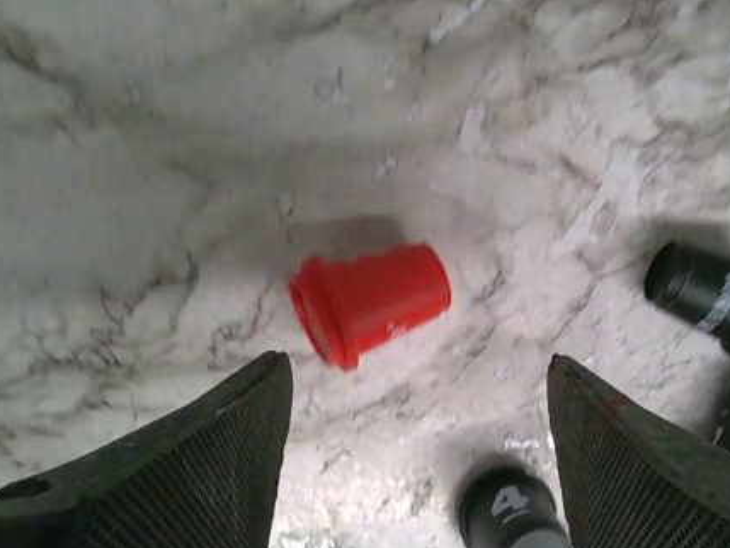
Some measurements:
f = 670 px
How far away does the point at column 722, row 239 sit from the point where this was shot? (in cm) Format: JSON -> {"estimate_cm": 23.9}
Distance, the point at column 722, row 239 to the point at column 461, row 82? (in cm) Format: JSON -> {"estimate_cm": 11.5}
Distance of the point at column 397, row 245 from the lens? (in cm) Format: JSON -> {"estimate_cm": 22.4}
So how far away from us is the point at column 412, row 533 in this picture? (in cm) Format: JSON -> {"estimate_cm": 23.5}
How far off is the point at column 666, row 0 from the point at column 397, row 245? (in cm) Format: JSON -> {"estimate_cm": 12.9}
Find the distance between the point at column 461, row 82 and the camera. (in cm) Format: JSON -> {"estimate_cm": 22.1}
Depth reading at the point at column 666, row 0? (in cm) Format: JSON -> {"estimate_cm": 22.7}
